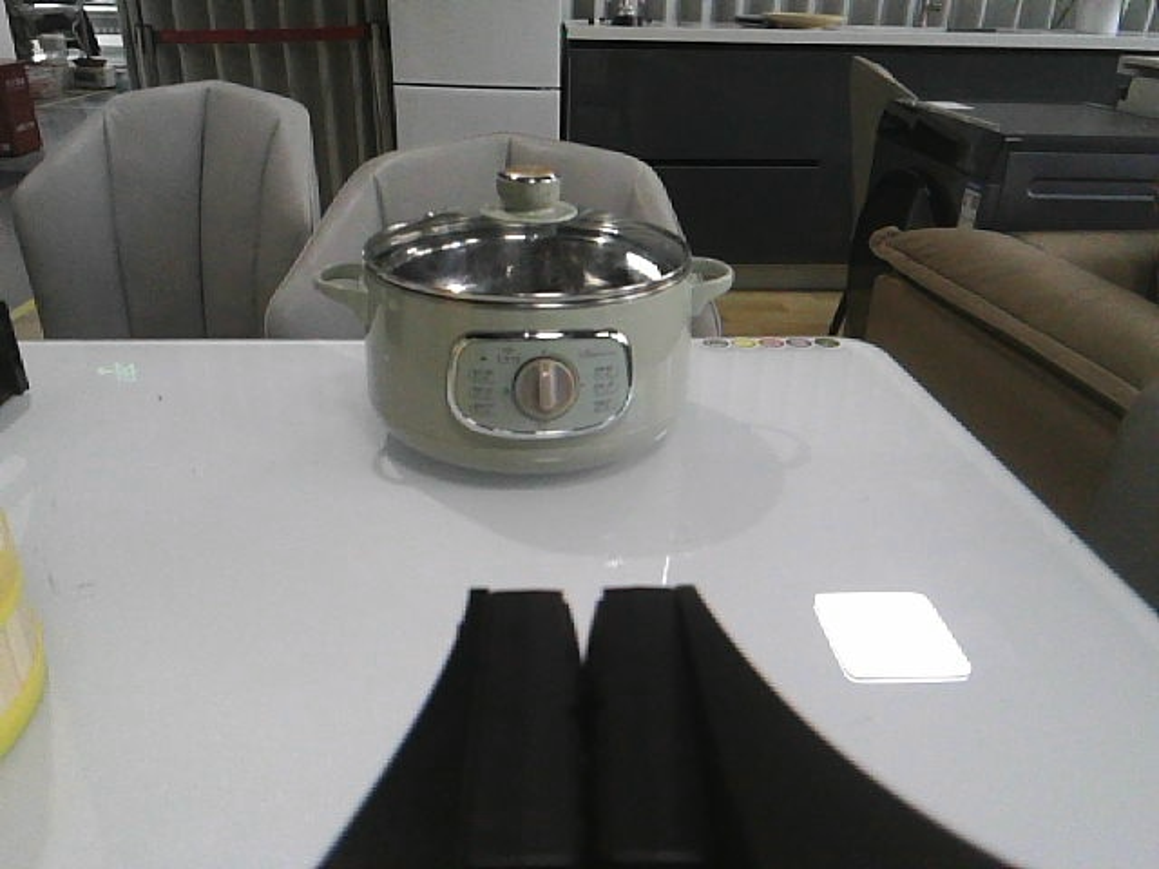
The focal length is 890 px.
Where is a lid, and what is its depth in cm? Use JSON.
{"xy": [549, 254], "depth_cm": 61.6}
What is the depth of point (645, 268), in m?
0.619
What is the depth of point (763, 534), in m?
0.580
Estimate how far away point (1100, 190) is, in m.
1.713
